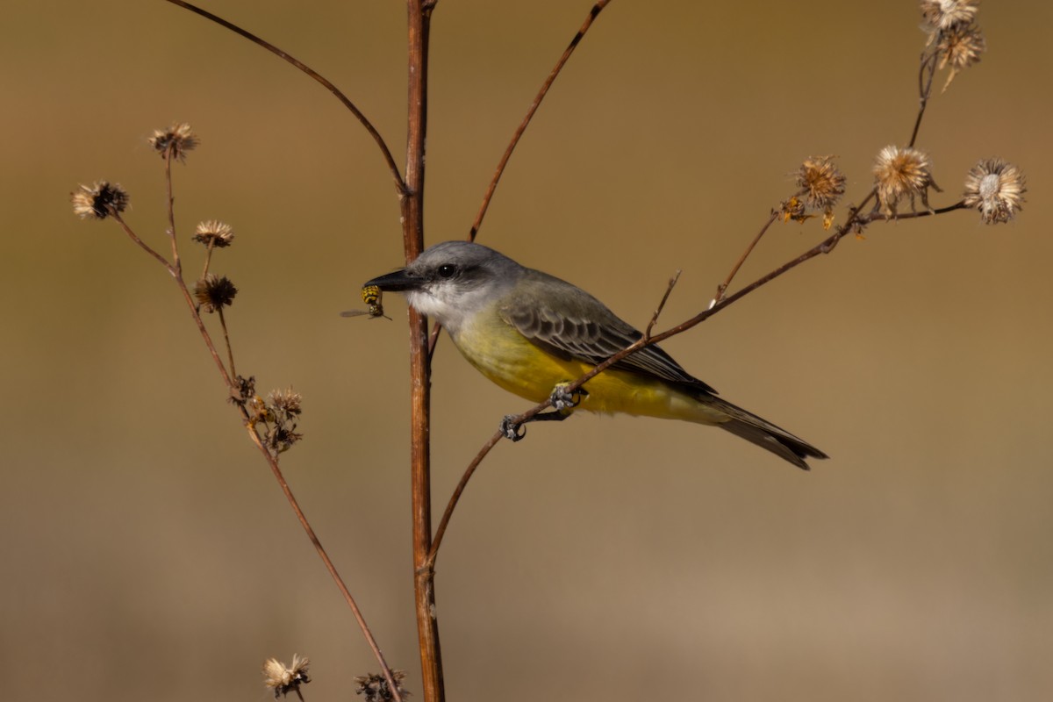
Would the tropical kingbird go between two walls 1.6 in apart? Nope
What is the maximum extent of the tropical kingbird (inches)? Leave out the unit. 8.0
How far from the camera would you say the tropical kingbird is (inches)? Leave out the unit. 28.8
